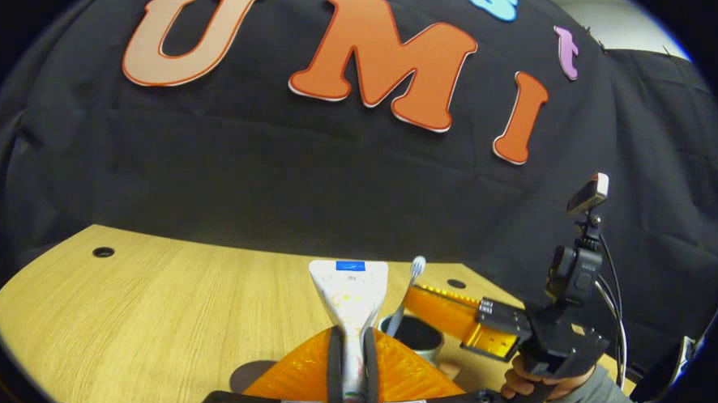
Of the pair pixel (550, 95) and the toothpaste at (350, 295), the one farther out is pixel (550, 95).
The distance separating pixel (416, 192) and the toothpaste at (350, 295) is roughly 0.625 meters.
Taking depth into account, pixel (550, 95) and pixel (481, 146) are 0.460 meters apart.
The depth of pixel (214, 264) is 0.553 meters.
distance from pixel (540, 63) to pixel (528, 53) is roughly 0.078 meters
